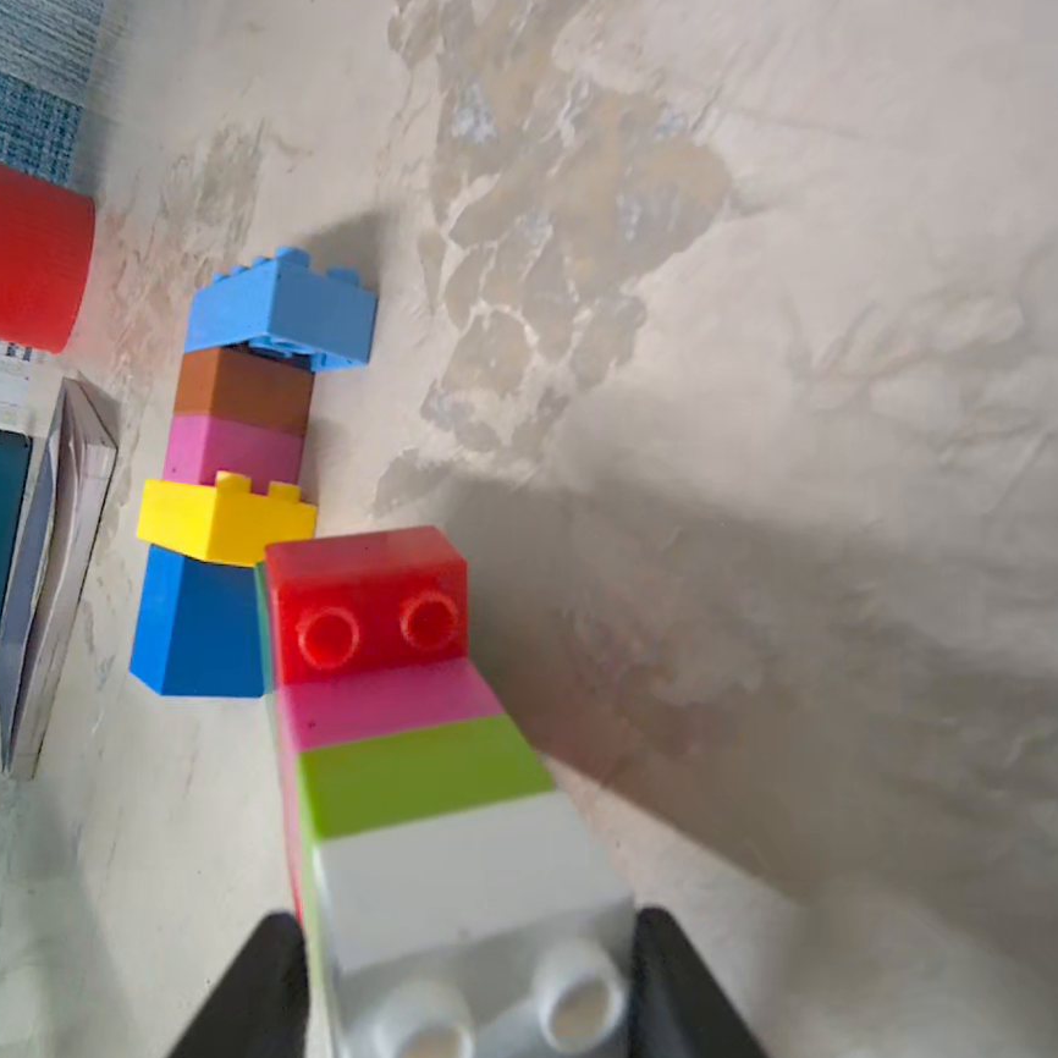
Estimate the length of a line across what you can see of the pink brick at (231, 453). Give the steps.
Physical span ≈ 4.0 cm
Edges: (167, 445), (301, 462)
Span in pixels = √((301 - 167)² + (462 - 445)²) = 135 px
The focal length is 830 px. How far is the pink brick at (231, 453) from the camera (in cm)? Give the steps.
Distance from the camera = focal length × physical span / span in pixels = 830 × 4.0 / 135 = 24.6 cm
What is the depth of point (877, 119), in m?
0.13
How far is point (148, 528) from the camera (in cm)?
26.6
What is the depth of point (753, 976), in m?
0.12
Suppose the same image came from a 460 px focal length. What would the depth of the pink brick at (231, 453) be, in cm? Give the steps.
Distance from the camera = focal length × physical span / span in pixels = 460 × 4.0 / 135 = 13.6 cm
